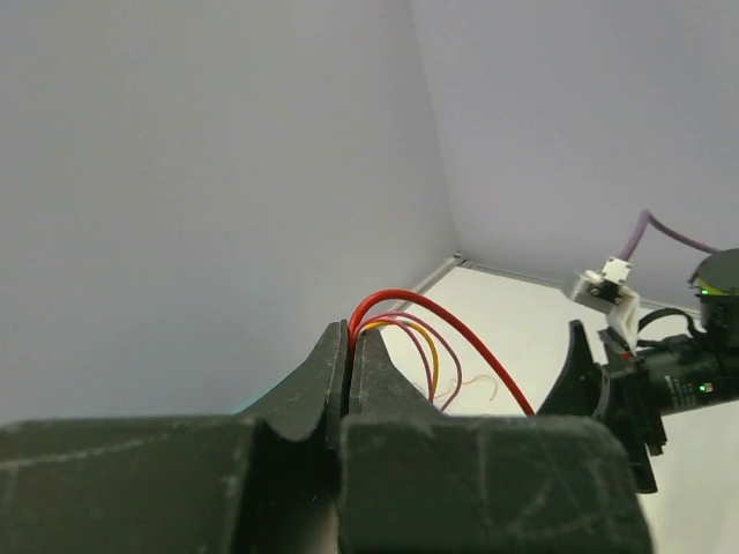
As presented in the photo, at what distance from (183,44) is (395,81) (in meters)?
0.410

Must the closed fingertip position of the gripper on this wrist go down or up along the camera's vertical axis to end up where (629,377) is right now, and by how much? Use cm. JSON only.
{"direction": "down", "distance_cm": 5.5}

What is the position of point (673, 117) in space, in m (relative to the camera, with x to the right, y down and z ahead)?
(0.455, -0.252, 0.676)

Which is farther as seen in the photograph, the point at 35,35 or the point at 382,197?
the point at 382,197

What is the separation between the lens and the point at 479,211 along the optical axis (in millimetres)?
1038

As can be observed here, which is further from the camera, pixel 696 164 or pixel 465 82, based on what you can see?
pixel 465 82

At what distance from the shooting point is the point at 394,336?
0.924 meters

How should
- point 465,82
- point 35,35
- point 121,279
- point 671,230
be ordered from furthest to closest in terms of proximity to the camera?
point 465,82 → point 671,230 → point 121,279 → point 35,35

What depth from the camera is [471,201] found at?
1037 millimetres

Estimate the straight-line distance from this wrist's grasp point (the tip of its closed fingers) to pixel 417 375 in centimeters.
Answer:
68.4

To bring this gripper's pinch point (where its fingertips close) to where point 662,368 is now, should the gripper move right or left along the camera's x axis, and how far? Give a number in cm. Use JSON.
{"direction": "right", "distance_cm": 24.0}

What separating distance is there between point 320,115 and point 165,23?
0.887 feet

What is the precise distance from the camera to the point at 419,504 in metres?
0.031

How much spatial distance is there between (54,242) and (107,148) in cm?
13.5

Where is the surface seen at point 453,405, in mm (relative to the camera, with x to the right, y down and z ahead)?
(131, 199, 735)

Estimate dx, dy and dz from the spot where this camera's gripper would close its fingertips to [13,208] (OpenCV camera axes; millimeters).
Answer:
(-409, -103, 366)

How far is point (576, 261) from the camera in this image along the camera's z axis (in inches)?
36.54

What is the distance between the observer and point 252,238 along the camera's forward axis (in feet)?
2.446

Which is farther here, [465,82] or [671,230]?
[465,82]

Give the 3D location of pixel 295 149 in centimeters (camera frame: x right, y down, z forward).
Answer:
(-13.1, -22.5, 75.8)

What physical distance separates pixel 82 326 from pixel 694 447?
816mm

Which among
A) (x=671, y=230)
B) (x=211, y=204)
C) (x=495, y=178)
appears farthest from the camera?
(x=495, y=178)

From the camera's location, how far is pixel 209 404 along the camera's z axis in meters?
0.766

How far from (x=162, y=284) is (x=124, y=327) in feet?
0.257

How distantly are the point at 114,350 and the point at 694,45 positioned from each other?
911 millimetres

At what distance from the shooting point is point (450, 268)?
1.102m

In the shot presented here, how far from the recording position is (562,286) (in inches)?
37.08
